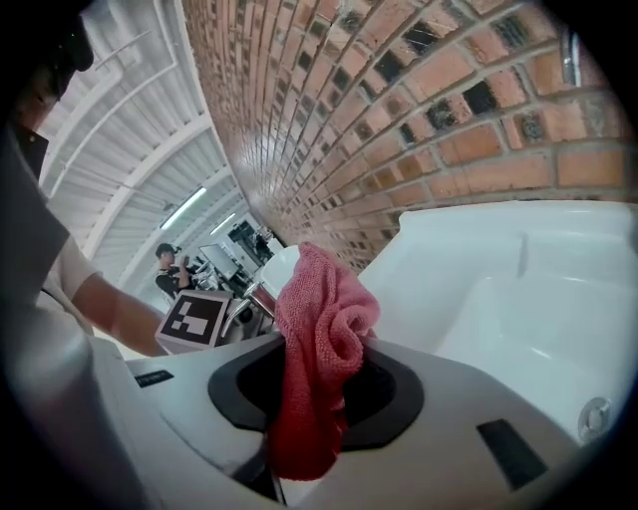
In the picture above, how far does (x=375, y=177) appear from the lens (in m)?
0.380

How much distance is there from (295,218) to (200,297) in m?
1.261

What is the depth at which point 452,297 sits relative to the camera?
0.603 feet

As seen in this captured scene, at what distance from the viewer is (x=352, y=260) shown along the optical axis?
3.190 feet

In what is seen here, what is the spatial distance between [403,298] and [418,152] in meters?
0.291

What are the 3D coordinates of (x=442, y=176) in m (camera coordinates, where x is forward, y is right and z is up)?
(0.233, 0.251, 0.158)

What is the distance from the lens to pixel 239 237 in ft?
11.654

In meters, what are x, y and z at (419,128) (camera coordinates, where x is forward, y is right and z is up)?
(0.201, 0.190, 0.237)

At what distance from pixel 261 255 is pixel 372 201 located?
138.84 inches

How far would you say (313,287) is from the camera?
105 mm

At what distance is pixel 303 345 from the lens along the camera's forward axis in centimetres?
9.0

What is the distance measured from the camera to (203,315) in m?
0.129

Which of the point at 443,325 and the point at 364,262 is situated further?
the point at 364,262

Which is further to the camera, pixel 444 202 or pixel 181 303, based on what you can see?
pixel 444 202

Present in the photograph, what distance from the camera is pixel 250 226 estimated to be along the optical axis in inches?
139.75

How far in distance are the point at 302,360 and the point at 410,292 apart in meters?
0.239

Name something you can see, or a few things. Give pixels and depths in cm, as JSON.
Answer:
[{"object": "crumpled pink cloth", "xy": [322, 335], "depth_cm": 8.9}]

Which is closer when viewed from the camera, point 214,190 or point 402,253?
point 402,253
